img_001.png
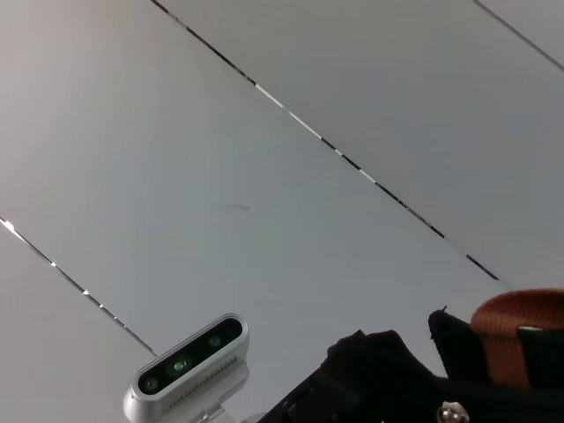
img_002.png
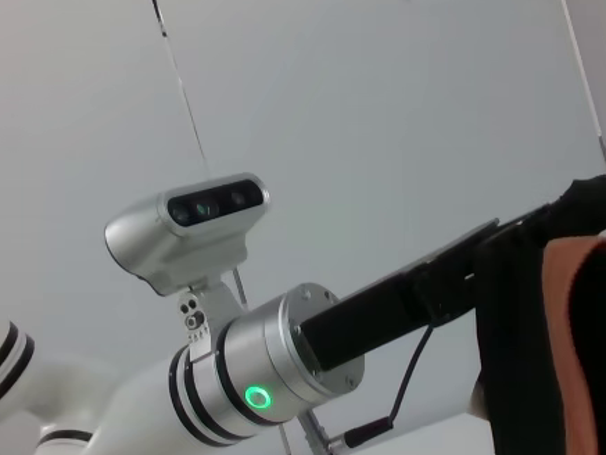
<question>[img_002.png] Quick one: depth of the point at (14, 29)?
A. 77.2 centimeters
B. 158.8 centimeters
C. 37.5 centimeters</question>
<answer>A.</answer>
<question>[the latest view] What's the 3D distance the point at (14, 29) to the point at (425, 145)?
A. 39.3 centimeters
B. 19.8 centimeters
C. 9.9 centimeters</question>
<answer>A.</answer>
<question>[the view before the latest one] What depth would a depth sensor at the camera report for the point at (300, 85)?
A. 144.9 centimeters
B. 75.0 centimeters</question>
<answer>B.</answer>
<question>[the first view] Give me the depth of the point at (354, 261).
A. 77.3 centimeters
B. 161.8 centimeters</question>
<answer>A.</answer>
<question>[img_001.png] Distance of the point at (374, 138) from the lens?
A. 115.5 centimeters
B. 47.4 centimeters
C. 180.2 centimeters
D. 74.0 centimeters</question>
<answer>D.</answer>
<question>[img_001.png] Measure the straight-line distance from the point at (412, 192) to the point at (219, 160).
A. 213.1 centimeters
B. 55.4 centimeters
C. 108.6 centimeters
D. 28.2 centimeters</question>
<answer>D.</answer>
